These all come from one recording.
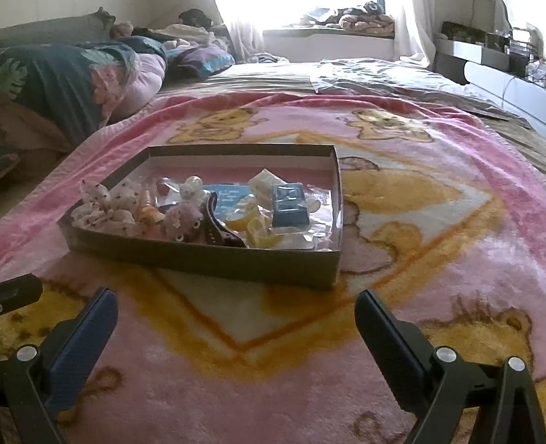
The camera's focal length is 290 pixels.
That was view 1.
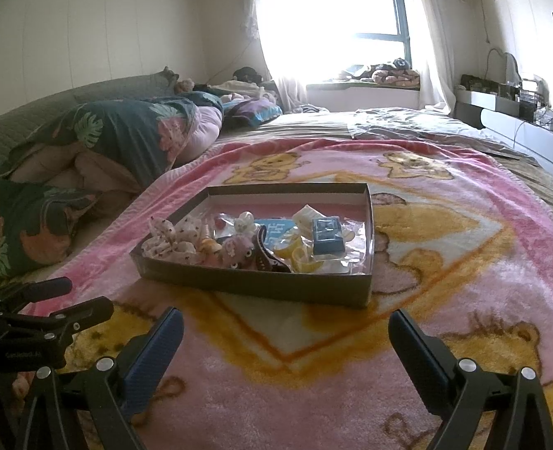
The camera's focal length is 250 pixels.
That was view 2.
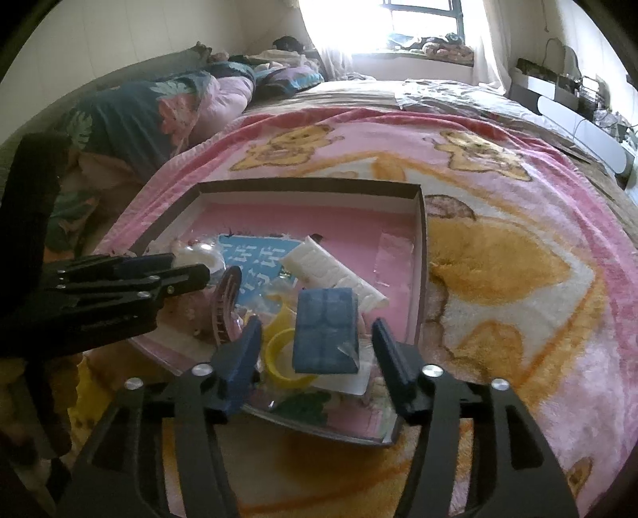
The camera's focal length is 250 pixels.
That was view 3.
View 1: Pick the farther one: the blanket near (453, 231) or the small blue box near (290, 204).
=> the blanket
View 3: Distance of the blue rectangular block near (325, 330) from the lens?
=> around 112 mm
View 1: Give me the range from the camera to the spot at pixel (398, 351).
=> around 79 mm
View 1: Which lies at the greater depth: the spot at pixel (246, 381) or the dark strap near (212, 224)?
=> the dark strap near (212, 224)
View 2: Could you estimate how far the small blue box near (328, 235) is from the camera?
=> around 243 mm
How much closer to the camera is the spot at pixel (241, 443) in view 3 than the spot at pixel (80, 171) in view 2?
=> 447 mm
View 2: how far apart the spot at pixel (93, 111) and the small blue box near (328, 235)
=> around 651 mm
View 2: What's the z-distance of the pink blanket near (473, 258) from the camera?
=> around 248 mm
